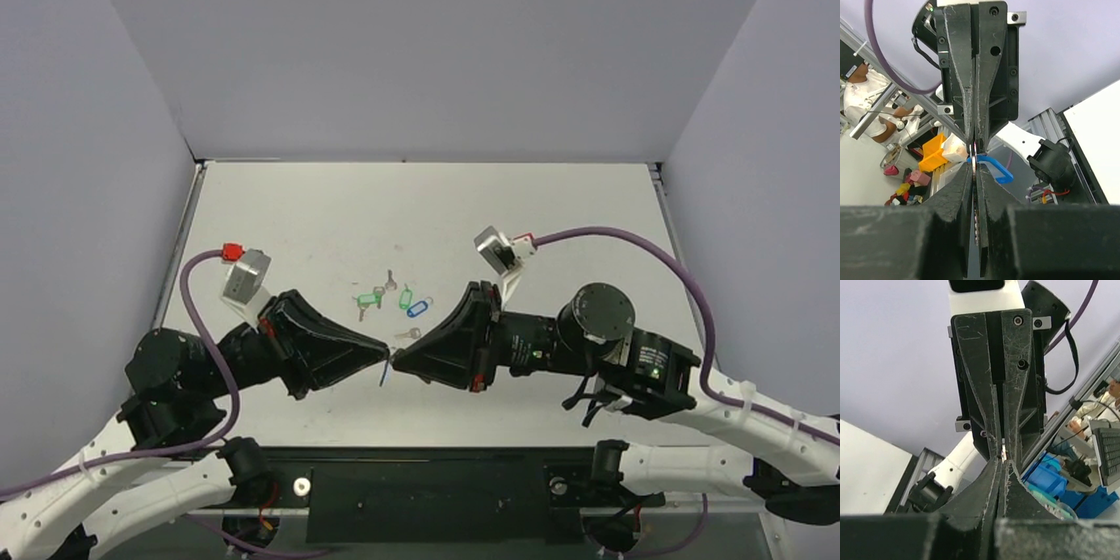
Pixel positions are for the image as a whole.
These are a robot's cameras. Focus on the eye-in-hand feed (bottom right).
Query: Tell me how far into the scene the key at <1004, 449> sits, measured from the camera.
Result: Roughly 0.165 meters.
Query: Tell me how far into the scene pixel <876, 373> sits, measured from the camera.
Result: Roughly 0.817 meters.
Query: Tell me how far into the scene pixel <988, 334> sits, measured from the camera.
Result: Roughly 0.205 meters.
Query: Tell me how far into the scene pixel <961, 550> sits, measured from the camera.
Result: Roughly 0.046 meters.
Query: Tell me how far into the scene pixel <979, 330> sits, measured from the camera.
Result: Roughly 0.198 meters.
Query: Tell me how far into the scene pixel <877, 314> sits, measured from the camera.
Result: Roughly 0.749 meters.
